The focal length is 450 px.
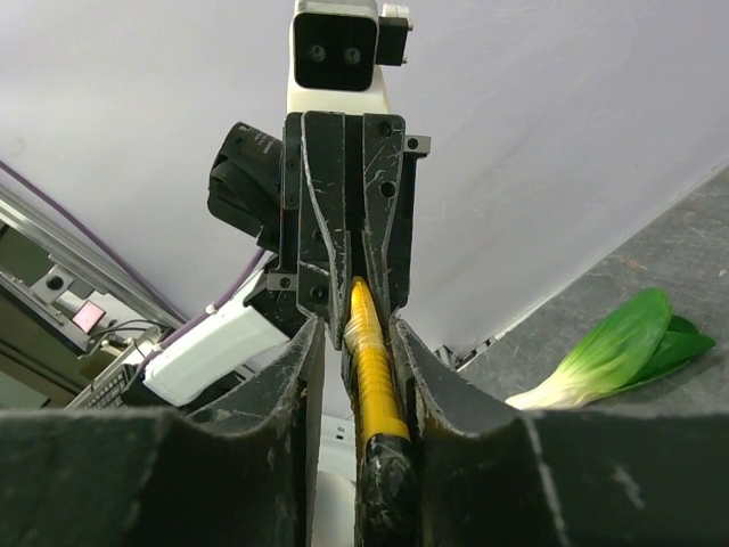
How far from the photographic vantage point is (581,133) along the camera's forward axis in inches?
26.37

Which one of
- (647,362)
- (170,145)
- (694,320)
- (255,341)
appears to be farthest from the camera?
(170,145)

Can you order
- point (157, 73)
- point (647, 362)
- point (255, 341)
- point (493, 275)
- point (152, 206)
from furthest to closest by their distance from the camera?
point (493, 275) → point (152, 206) → point (157, 73) → point (647, 362) → point (255, 341)

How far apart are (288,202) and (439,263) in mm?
562

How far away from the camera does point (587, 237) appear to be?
2.458 feet

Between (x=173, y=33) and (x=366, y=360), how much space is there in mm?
629

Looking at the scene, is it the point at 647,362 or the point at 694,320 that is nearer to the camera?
the point at 647,362

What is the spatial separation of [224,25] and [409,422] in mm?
634

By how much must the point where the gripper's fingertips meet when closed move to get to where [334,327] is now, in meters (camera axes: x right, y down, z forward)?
(-0.009, 0.002, 0.021)

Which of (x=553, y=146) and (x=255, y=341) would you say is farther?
(x=553, y=146)

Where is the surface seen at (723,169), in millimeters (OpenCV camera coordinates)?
(515, -149, 628)

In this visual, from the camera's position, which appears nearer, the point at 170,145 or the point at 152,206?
the point at 170,145

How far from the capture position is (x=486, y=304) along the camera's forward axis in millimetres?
806

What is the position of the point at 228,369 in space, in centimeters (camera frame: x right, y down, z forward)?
(-12.7, 9.1, 42.2)

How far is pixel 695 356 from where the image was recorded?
0.473 meters

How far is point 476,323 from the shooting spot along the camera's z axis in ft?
2.701

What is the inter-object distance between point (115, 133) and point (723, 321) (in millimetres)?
814

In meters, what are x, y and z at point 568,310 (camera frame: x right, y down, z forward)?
(0.310, 0.055, 0.667)

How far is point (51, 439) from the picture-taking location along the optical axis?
0.033 m

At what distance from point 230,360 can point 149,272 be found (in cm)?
41.8

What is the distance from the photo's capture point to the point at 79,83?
606 millimetres

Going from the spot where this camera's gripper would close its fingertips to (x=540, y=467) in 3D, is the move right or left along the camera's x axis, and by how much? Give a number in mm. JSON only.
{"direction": "right", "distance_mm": 17}

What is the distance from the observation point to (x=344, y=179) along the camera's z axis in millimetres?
207

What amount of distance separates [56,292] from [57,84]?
1.040 feet

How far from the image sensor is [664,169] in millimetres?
698

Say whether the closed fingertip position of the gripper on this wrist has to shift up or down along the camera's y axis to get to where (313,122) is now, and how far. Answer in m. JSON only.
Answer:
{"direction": "up", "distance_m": 0.091}

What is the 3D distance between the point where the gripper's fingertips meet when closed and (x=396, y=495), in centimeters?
7.0
